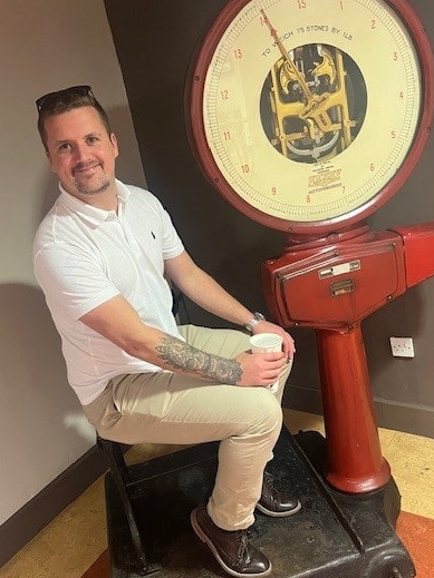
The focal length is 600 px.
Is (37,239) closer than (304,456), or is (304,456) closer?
(37,239)

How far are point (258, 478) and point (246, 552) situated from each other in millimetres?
193

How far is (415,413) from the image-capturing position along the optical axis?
78.5 inches

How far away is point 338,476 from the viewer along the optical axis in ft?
5.50

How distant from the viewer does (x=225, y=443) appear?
4.68ft

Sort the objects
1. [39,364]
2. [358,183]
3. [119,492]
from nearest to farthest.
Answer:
1. [358,183]
2. [119,492]
3. [39,364]

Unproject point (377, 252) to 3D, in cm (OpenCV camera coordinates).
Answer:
(37, -9, 140)

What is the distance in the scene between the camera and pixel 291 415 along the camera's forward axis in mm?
2258

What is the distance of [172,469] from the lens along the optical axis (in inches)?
73.2

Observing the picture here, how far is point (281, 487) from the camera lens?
5.56ft

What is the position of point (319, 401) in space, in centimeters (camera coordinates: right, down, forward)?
(37, 41, 220)

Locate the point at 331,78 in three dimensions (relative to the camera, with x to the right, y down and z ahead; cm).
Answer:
(25, -45, 128)

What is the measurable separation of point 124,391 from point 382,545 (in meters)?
0.72

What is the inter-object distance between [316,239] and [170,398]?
504 millimetres

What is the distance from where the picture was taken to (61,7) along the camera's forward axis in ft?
6.35

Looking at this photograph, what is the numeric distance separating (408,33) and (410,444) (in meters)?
1.29

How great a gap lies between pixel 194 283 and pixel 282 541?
2.37 ft

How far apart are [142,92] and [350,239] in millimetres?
1070

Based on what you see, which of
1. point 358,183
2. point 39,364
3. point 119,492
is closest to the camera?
point 358,183

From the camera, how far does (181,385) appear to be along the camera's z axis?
4.68 ft

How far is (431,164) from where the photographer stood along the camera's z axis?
1692 millimetres

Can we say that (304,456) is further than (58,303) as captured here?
Yes
